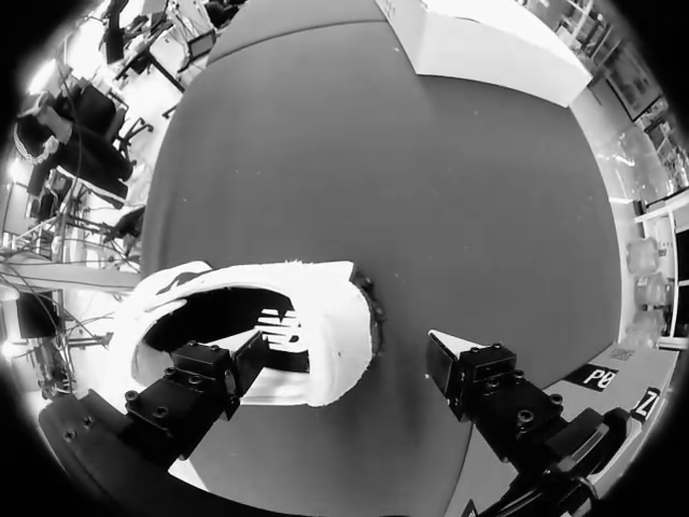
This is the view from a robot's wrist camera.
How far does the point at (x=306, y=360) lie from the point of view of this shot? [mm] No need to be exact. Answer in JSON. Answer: {"value_mm": 138}
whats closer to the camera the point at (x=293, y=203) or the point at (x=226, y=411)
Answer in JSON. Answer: {"value": "point at (x=226, y=411)"}
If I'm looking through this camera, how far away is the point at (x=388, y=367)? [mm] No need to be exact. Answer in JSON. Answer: {"value_mm": 176}
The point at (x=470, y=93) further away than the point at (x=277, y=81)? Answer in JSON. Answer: {"value": false}
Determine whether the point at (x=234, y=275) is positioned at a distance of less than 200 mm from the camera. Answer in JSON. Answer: {"value": true}
